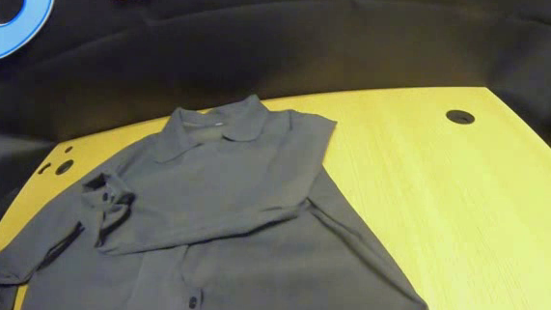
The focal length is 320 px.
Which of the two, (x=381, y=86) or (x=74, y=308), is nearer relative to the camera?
(x=74, y=308)

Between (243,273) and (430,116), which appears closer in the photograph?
(243,273)

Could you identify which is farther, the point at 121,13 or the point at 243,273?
the point at 121,13

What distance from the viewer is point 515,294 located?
0.684ft

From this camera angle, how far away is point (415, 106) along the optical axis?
54.8 cm

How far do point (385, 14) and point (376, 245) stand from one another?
439mm

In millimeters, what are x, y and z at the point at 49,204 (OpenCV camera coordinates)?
(-460, 88, 497)

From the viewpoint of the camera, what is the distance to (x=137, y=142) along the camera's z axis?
0.579 meters

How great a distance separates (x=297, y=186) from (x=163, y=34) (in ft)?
1.268

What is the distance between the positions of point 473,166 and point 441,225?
140 millimetres

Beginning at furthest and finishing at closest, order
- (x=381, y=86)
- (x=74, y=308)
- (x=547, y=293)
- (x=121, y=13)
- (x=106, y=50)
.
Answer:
1. (x=381, y=86)
2. (x=106, y=50)
3. (x=121, y=13)
4. (x=74, y=308)
5. (x=547, y=293)

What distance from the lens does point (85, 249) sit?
0.369 metres

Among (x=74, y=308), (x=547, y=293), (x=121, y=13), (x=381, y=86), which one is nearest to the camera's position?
(x=547, y=293)

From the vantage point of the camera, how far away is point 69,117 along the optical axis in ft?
2.057

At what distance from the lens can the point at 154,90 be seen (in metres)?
0.599

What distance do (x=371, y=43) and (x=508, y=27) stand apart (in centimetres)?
30.7

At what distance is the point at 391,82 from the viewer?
1.988ft

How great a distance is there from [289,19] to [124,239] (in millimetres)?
455

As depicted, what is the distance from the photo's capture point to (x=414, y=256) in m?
0.283

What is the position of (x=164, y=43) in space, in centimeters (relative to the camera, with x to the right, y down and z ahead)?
(-20.4, -23.2, 50.7)

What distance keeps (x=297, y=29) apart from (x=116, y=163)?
0.423m

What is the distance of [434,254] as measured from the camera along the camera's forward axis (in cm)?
27.7

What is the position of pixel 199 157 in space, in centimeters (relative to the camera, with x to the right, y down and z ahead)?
(-12.6, 0.3, 50.3)
